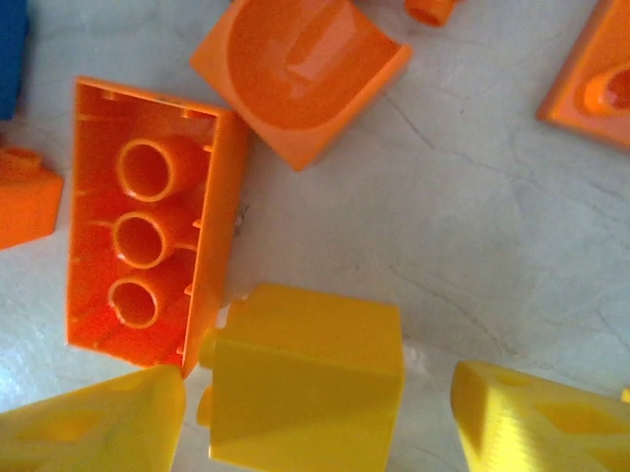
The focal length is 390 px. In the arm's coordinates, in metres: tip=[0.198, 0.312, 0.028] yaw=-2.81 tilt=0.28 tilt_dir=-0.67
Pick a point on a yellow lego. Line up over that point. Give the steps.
Yellow lego: pixel (302, 398)
Going straight down, the gripper lands at: (316, 383)
Gap right in the picture ≈ -0.001 m
Gap up in the picture ≈ 0.006 m (as if seen from straight overhead; perspective puts the point's pixel below the landing spot)
Picture right, in the arm's axes = (cos(yaw), sin(yaw)) = (cos(-2.81), sin(-2.81)) = (-0.946, -0.326)
Picture up, in the arm's axes = (-sin(yaw), cos(yaw)) = (0.326, -0.946)
Move = gap right × picture right + gap up × picture up = -0.001 × (-0.946, -0.326) + 0.006 × (0.326, -0.946) = (0.003, -0.005) m
Target = tip + move = (0.198, 0.312) + (0.003, -0.005) = (0.201, 0.307) m
Distance to move = √(0.003² + (-0.005)²) = 0.006 m
Lined up before the move (within 0.02 m)? 0.006 < 0.02, so yes
